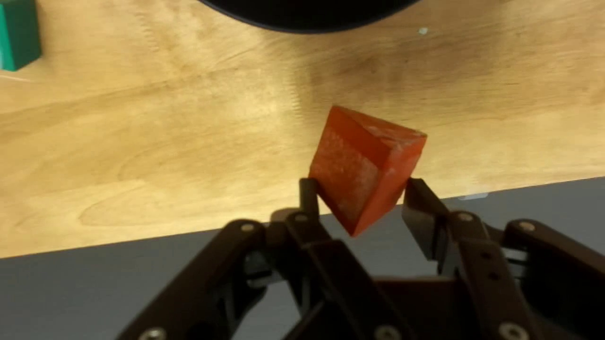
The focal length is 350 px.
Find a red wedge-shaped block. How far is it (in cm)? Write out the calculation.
Position in the image: (359, 165)
Edge pixels: (342, 224), (380, 119)
Size in the image = √((380 - 342)² + (224 - 119)²) = 112 px
Actual size ≈ 4.7 cm
Depth = focal length × actual size / size in the image = 350 × 4.7 / 112 = 14.7 cm
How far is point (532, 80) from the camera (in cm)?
23.3
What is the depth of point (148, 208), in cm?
31.3
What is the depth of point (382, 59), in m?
0.225
